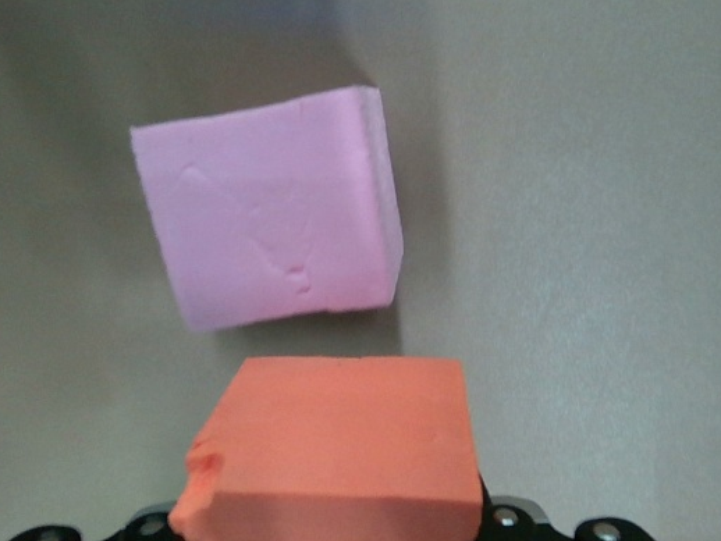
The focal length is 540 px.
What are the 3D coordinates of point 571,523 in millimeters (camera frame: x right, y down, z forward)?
(95, 115, 239)

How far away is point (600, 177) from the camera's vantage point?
0.19m

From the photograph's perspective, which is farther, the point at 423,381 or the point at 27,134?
the point at 27,134

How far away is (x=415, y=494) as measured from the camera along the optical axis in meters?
0.10

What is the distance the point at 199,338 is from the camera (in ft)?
0.77

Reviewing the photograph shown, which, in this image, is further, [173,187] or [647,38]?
[647,38]

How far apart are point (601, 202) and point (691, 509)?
0.15 metres

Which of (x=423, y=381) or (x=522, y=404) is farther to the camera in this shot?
(x=522, y=404)

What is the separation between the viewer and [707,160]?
18.7 centimetres

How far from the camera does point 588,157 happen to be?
0.629ft

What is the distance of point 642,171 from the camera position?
0.626ft

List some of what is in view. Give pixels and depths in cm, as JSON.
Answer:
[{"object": "orange block", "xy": [333, 473], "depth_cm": 10.9}]

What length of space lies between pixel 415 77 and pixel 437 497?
0.14 meters

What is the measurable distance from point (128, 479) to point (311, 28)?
0.22m

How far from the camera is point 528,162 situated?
7.68 inches

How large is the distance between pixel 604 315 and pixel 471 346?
0.05m

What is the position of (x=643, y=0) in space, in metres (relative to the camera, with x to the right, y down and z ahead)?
(0.095, -0.091, 0.175)

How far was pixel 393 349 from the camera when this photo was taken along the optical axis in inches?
8.81
